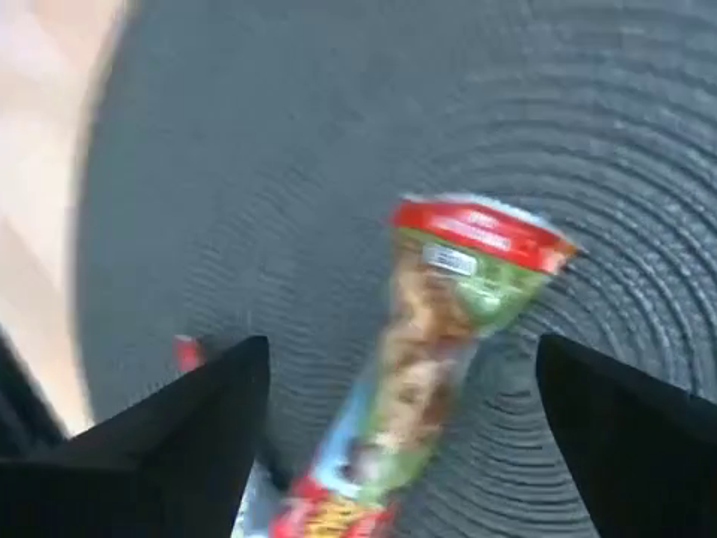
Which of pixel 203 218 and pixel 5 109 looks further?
pixel 5 109

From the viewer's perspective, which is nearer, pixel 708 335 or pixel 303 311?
pixel 708 335

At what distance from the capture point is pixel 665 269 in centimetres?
11.1

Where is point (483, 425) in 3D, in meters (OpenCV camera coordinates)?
(0.035, 0.043, 0.134)

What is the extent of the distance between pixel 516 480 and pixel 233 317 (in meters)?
0.104

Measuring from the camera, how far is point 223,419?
7.6cm

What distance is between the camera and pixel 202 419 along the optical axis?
0.225 ft

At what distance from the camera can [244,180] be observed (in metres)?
0.163

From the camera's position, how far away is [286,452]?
0.167m

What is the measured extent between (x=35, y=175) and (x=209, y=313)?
0.388 feet

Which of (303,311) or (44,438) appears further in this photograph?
(44,438)

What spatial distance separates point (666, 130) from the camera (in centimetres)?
10.9

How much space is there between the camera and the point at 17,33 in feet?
0.703

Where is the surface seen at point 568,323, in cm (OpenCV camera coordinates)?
(5.3, 1.4, 12.2)

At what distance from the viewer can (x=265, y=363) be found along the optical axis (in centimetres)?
9.9

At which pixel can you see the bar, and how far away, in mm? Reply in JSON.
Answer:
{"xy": [448, 299], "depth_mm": 110}

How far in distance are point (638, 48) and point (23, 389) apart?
289mm

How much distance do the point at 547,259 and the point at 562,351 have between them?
2.4cm
